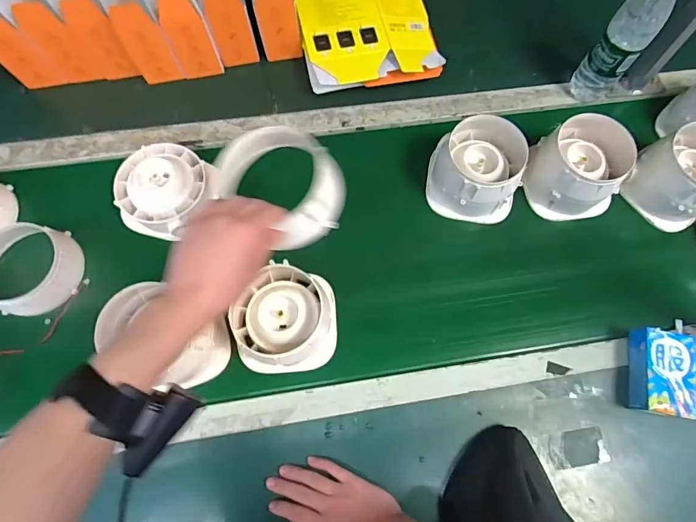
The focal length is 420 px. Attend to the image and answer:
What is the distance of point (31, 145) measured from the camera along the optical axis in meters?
0.675

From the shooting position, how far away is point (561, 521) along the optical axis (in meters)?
0.458

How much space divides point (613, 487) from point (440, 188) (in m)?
0.459

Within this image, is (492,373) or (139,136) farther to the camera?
(139,136)

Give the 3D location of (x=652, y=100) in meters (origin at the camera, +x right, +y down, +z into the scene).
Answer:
(0.535, -0.282, 0.708)

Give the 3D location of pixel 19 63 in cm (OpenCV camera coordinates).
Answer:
(-50.5, -30.4, 66.1)

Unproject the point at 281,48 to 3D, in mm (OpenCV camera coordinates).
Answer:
(-109, -357, 700)

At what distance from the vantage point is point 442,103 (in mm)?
698

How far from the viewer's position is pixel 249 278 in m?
0.380

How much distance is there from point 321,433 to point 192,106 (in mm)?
559

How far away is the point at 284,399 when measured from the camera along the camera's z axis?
1.815 feet

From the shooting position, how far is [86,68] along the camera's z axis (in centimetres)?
68.0

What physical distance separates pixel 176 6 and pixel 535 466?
769 mm

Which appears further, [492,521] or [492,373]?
[492,373]

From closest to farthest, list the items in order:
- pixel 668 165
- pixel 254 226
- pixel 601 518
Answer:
pixel 254 226 → pixel 601 518 → pixel 668 165

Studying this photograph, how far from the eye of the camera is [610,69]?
0.624 meters

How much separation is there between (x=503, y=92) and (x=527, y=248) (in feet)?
0.894

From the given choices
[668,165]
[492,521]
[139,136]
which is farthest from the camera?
[139,136]

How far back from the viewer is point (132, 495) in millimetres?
511

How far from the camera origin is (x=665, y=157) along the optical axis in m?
0.582

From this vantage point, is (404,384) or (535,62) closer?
(404,384)

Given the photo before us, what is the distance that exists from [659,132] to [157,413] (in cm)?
84.3

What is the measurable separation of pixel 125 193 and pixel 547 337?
65.1 centimetres
